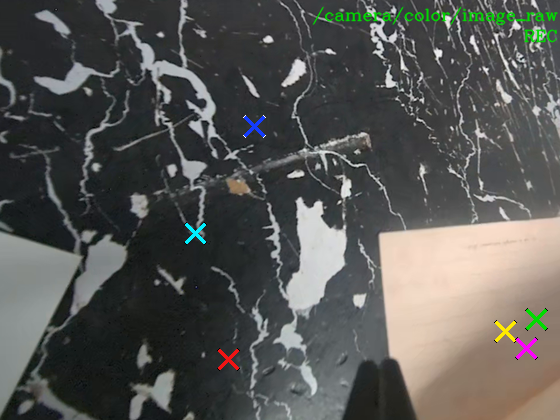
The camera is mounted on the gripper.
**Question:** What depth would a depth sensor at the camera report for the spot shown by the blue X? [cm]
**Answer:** 16.6

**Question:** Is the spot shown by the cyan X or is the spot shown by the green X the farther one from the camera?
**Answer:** spot shown by the green X

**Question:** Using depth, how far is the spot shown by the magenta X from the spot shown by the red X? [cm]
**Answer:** 13.8

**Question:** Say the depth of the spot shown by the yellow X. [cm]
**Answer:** 17.7

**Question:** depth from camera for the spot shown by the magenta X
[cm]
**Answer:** 17.9

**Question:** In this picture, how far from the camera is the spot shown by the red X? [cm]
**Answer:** 15.6

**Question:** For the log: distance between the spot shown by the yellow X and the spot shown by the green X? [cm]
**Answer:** 2.1

